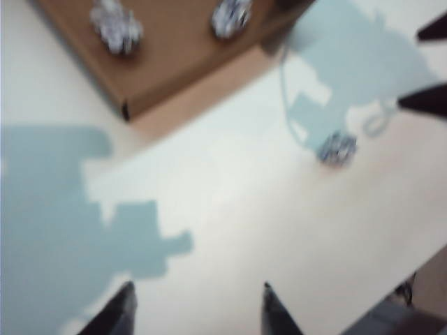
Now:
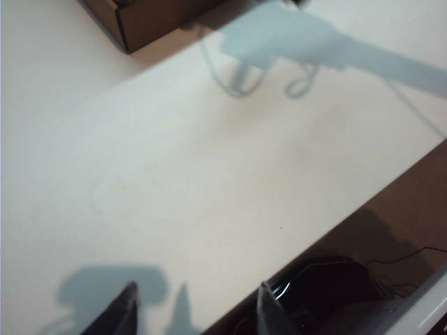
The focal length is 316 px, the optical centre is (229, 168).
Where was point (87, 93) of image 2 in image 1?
[75, 179]
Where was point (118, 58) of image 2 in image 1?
[114, 124]
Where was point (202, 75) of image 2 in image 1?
[221, 152]
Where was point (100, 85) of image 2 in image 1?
[91, 166]
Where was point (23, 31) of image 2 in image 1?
out of view
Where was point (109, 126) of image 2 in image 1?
[105, 226]
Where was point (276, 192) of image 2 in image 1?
[294, 302]
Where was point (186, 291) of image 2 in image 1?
out of view
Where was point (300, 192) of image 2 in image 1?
[317, 301]
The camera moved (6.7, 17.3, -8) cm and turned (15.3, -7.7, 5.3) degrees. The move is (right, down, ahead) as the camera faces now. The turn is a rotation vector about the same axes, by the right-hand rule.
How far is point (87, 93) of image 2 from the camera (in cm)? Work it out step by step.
In image 1: (75, 179)
Lens distortion: small
With the camera's turn undone = (75, 179) rotated by (-15.3, 7.7, -5.3) degrees = (124, 276)
Disparity in y = 276 - 93 = 183 px
Pixels from centre = 276 - 168 = 108 px
Depth = (focal length * move down - pixels from centre * move ahead) / disparity = (316 * 17.3 - 108 * (-8)) / 183 = (5466.8 - (-864)) / 183 = 6330.8 / 183 = 34.6 cm
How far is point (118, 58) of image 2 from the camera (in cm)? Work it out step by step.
In image 1: (114, 124)
Lens distortion: small
With the camera's turn undone = (114, 124) rotated by (-15.3, 7.7, -5.3) degrees = (160, 217)
Disparity in y = 217 - 58 = 159 px
Pixels from centre = 217 - 168 = 49 px
Depth = (focal length * move down - pixels from centre * move ahead) / disparity = (316 * 17.3 - 49 * (-8)) / 159 = (5466.8 - (-392)) / 159 = 5858.8 / 159 = 36.8 cm
